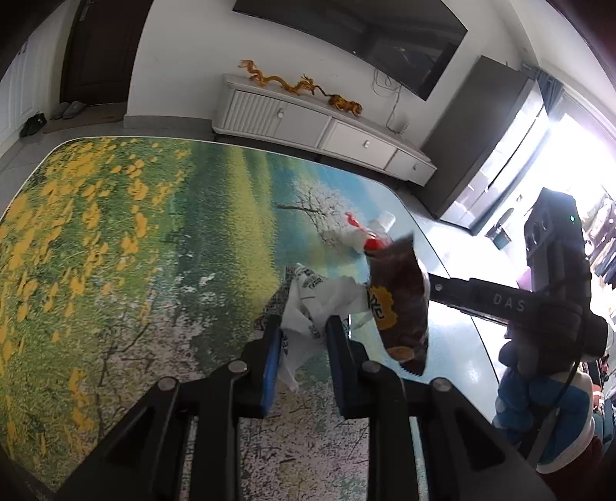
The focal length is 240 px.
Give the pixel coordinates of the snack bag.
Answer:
(400, 301)

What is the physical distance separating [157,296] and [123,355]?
0.047 meters

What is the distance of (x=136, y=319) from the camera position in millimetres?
117

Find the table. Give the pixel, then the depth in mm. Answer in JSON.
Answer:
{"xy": [115, 231], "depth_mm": 145}

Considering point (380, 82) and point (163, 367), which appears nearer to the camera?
point (163, 367)

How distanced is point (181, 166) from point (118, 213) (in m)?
0.099

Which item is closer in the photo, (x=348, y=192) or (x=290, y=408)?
(x=290, y=408)

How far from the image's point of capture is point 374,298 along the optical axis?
0.136 metres

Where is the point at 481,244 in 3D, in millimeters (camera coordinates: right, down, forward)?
(2200, -192, 2339)

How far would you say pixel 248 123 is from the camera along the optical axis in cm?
109.0

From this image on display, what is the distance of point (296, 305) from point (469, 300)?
0.100 m

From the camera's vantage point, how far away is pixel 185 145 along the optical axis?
0.841 ft

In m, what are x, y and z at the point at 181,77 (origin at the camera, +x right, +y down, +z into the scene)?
(-0.715, -1.058, 0.924)

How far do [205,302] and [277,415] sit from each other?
0.087 m

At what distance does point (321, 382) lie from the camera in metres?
0.143

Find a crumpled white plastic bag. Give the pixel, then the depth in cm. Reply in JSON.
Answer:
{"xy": [319, 296], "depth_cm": 12.0}

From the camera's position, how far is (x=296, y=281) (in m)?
0.121

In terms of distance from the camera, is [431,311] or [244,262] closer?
[244,262]

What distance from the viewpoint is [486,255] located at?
214.5cm

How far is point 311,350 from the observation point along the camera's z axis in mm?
113
